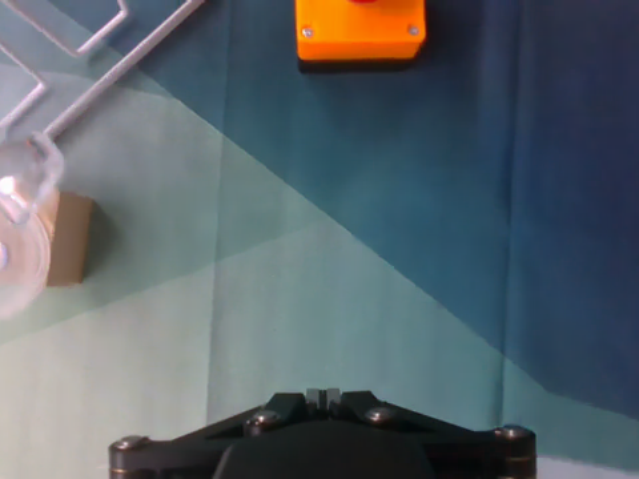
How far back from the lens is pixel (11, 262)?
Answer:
35.8 cm
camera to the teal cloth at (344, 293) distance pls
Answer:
42.8 cm
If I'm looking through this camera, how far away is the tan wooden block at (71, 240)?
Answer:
38.7 cm
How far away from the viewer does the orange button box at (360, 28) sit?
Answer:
35.8 cm
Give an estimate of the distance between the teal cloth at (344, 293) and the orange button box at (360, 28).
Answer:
17.9 cm
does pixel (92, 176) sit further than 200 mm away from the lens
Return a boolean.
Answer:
True
